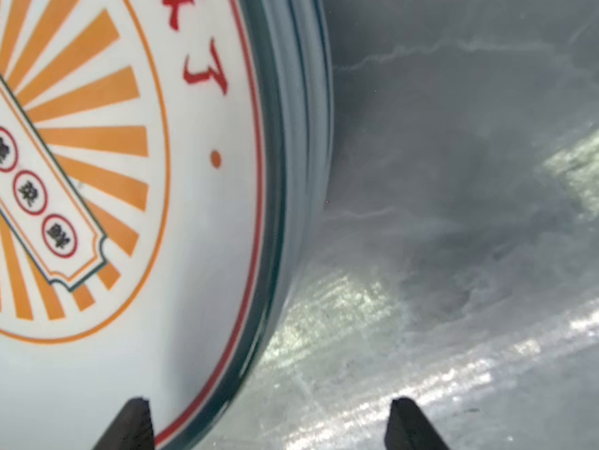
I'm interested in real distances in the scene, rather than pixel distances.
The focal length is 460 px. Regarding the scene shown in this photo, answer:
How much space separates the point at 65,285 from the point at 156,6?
0.240ft

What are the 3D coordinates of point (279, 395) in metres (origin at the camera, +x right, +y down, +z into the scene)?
(-0.007, 0.047, 0.148)

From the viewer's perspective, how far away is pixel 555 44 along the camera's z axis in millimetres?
94

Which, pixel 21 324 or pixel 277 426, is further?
pixel 277 426

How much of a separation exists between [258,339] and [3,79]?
0.086 meters

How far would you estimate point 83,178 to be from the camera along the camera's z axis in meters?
0.109

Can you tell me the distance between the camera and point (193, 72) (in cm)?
8.8

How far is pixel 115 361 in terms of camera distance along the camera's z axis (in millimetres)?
122

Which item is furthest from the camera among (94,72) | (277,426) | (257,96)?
(277,426)

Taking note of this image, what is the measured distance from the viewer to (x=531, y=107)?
100 mm

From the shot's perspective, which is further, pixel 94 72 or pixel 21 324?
pixel 21 324

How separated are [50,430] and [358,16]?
0.129m

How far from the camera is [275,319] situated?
0.096 metres

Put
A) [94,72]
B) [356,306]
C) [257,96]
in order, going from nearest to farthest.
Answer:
[257,96]
[94,72]
[356,306]

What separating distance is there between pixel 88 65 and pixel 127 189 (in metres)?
0.028

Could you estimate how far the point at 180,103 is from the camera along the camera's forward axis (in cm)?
9.3

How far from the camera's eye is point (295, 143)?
0.270 feet

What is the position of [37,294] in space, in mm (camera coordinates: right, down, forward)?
(-72, 17, 126)

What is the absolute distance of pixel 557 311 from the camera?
4.46 inches

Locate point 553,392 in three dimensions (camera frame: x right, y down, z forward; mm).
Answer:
(61, 37, 120)

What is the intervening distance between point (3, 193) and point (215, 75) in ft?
0.241

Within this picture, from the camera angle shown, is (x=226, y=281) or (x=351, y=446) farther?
(x=351, y=446)
